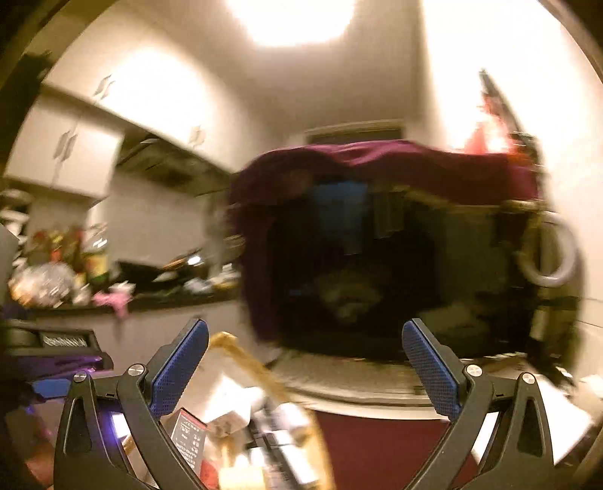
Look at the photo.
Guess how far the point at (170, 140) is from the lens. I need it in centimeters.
About 102.2 centimeters.

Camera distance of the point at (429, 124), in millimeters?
About 1570 millimeters.

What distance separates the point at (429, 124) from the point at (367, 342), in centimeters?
About 197.9 centimeters.

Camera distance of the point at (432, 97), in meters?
About 1.337 meters.

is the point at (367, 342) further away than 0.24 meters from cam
Yes.

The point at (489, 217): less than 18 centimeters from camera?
No.

